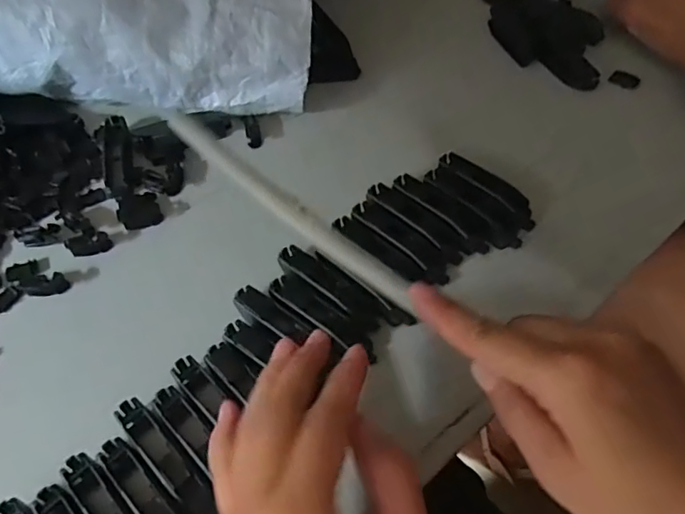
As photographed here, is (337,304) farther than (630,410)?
Yes

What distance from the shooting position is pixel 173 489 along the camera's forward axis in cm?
27.2

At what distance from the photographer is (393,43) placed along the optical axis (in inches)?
19.04

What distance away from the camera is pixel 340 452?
0.700 feet

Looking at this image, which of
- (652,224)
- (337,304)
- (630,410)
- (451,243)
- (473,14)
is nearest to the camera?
(630,410)

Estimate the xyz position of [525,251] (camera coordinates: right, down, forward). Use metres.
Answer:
(0.118, -0.003, 0.369)

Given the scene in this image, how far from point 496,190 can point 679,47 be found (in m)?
0.197

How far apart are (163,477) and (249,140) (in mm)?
247

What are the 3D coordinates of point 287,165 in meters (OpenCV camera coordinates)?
(-0.041, -0.068, 0.412)

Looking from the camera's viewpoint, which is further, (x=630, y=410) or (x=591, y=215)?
(x=591, y=215)

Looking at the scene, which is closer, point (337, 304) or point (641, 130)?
point (337, 304)

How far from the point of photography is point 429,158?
0.407m

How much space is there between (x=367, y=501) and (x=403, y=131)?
11.66 inches

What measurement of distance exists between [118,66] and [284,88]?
12.1 centimetres

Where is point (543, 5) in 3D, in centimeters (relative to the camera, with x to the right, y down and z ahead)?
(17.6, -22.2, 50.4)

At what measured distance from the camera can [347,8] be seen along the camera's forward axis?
0.514 meters

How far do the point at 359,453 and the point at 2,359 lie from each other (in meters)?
0.242

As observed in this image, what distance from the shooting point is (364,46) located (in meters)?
0.484

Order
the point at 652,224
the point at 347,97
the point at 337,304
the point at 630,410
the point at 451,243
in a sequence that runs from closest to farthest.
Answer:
the point at 630,410 → the point at 337,304 → the point at 451,243 → the point at 652,224 → the point at 347,97

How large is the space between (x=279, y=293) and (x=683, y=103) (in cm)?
34.0

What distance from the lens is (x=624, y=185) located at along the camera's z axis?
41.5cm

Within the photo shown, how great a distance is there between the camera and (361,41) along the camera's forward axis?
488 millimetres

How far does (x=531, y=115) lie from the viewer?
448 mm
